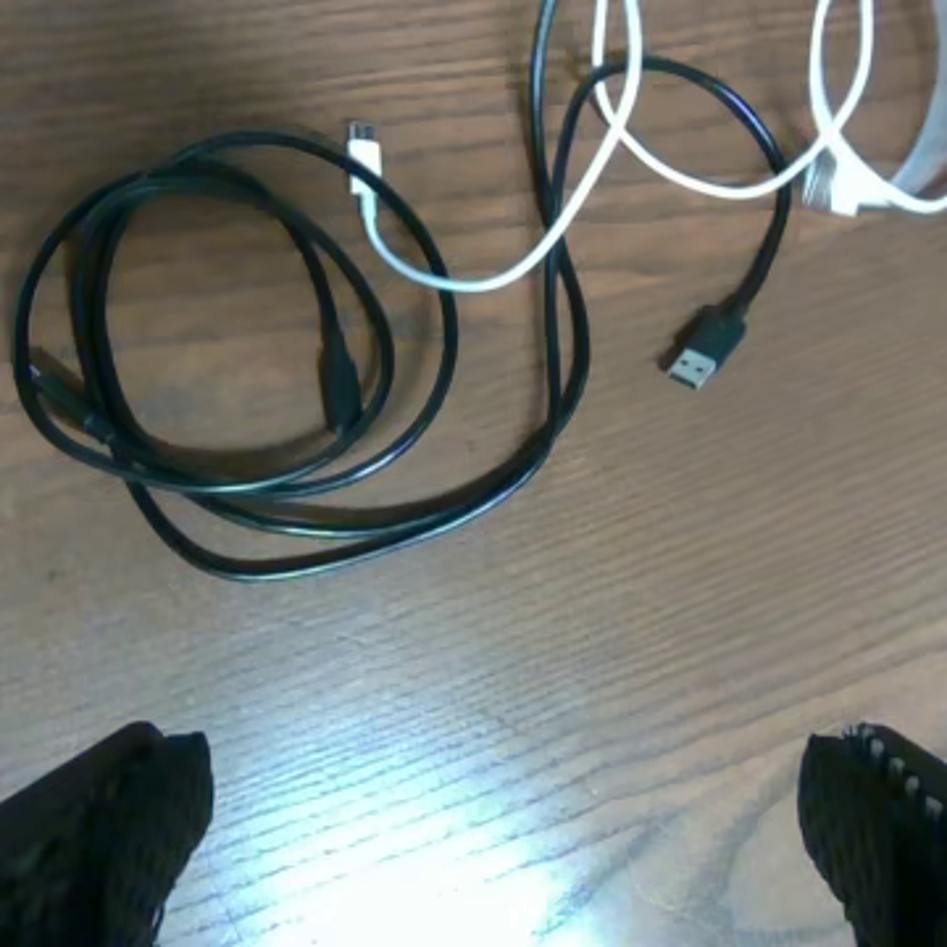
The gripper's remaining advance to be level with the small plug at (711,338) is 227 mm.
The small plug at (711,338) lies to the gripper's right.
